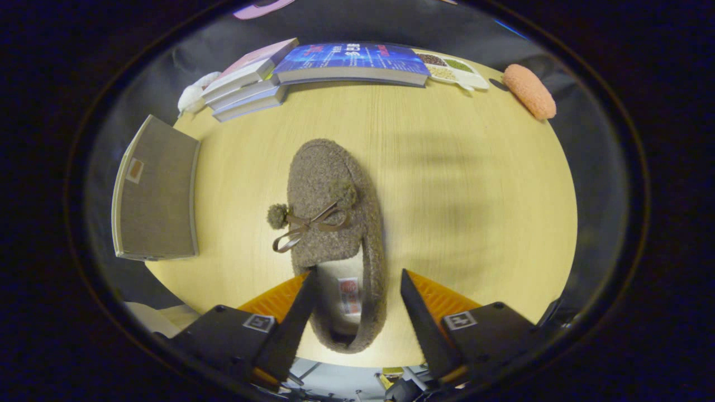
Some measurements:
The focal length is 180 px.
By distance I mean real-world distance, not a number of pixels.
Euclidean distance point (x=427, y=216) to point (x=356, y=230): 11.5 centimetres
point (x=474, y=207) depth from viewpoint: 21.0 centimetres
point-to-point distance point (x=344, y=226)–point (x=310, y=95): 28.1 centimetres
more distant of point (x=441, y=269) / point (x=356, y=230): Point (x=441, y=269)
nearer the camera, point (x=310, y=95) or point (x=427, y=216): Point (x=427, y=216)
